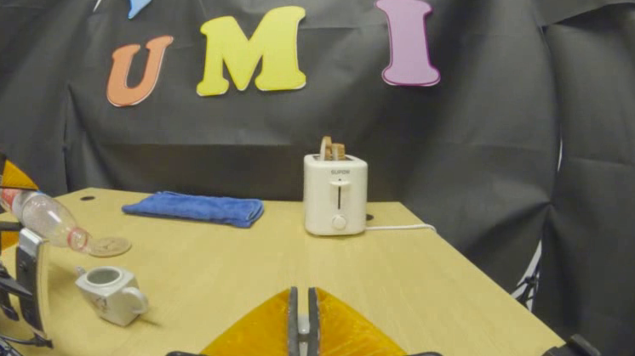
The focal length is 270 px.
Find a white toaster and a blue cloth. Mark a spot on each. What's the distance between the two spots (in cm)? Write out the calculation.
White toaster: at (336, 178), depth ≈ 49.1 cm
Blue cloth: at (234, 211), depth ≈ 59.7 cm
Difference across the image ≈ 23.8 cm
Depth difference = 59.7 - 49.1 = 10.6 cm
Straight-line distance = √(difference across the image² + depth difference²) = √(23.8² + 10.6²) = 26.1 cm
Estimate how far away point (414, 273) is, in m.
0.343
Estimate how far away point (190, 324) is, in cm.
22.5
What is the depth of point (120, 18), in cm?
77.5
